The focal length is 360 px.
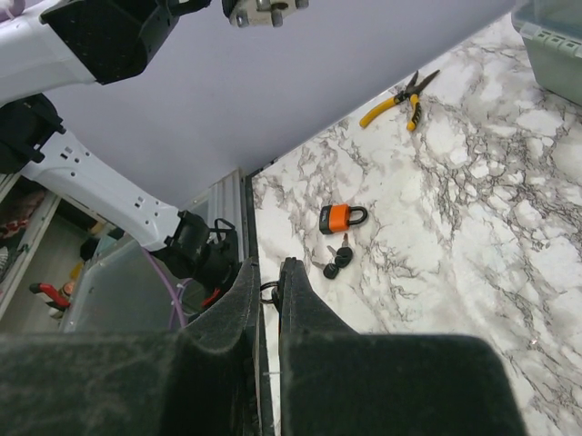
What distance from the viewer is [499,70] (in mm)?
549

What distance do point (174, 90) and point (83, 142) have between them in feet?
0.759

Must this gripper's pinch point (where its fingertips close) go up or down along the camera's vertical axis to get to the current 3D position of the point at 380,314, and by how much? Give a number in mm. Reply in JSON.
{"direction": "down", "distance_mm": 95}

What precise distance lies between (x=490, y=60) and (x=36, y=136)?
2.169ft

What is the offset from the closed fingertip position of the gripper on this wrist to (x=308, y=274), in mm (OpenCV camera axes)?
(28, 61, 383)

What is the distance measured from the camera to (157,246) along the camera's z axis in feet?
1.712

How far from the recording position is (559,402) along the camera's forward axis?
29.5cm

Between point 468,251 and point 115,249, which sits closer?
point 468,251

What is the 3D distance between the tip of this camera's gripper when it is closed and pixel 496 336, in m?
0.301

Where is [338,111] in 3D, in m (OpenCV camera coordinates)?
(0.096, -0.234, 0.762)

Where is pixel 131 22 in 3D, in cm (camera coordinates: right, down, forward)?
(-10.6, -13.0, 23.0)

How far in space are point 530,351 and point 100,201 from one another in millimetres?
514

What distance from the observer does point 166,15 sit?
0.259 m

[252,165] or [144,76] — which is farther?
[252,165]

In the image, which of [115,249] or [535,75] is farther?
[115,249]

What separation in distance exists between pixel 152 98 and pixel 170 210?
29.1cm

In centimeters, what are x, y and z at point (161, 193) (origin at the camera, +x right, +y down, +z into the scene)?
(-31.8, -6.4, 85.6)

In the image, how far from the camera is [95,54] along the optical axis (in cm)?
25.6

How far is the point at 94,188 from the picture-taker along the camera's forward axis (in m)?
0.454

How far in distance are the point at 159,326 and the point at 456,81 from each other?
0.677 m

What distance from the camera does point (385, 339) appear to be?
0.034m

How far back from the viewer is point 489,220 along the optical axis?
1.379ft

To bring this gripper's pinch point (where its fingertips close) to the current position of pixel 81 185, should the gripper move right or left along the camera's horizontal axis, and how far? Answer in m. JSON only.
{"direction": "left", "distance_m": 0.262}

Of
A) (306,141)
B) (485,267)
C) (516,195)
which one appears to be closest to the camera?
(485,267)

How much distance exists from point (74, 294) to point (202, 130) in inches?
23.01

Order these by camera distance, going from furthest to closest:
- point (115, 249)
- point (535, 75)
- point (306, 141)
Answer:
point (115, 249), point (306, 141), point (535, 75)

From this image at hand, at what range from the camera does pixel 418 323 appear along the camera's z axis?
1.305ft
